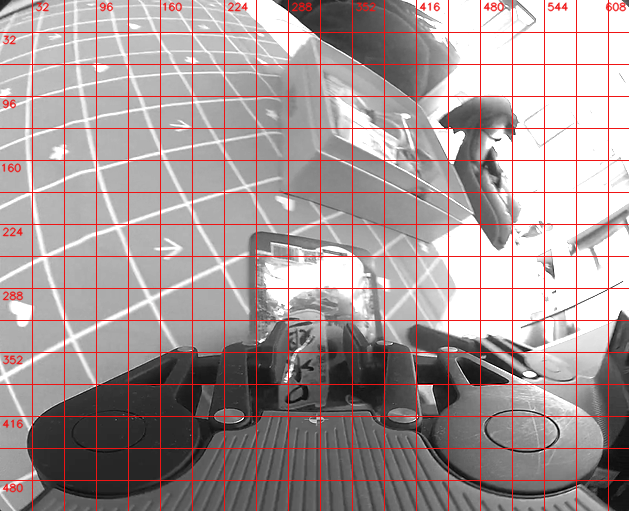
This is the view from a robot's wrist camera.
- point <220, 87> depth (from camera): 24.3cm.
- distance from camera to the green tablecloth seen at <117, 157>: 15.8cm.
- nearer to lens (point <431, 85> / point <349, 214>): Point <349, 214>.
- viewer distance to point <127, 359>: 12.1cm.
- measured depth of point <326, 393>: 13.9cm.
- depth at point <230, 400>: 6.6cm.
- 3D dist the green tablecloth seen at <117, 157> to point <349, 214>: 19.9cm.
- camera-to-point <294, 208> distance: 23.1cm.
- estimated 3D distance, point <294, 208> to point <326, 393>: 14.3cm.
